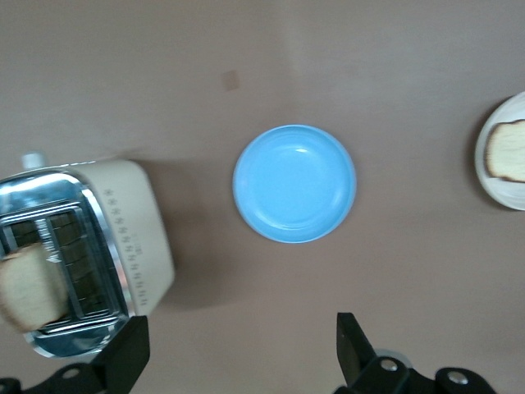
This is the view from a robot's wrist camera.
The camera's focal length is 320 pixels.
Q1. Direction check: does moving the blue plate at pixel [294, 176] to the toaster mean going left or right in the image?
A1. left

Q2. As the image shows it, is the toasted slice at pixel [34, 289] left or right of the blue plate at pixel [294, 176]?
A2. left

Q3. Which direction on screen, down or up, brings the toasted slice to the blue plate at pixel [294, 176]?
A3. up

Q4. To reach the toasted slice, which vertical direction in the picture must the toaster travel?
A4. down

